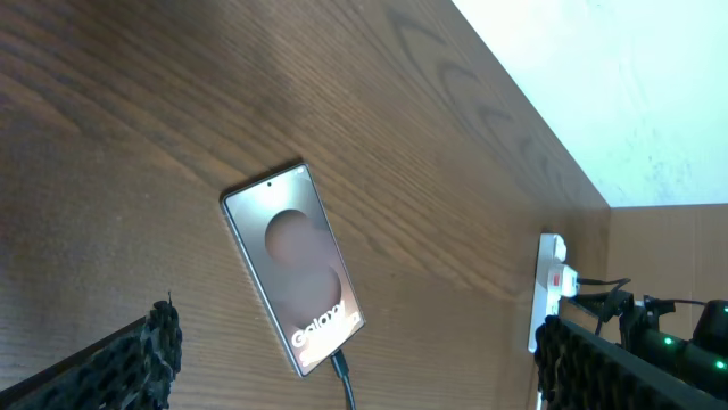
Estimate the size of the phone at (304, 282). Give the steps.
Actual size ≈ 15.8 cm
Endpoints: (262, 180), (334, 351)
Size in the image = √((334 - 262)² + (351 - 180)²) = 186 px
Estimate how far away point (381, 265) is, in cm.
37.9
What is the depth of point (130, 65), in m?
0.23
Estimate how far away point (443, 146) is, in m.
0.46
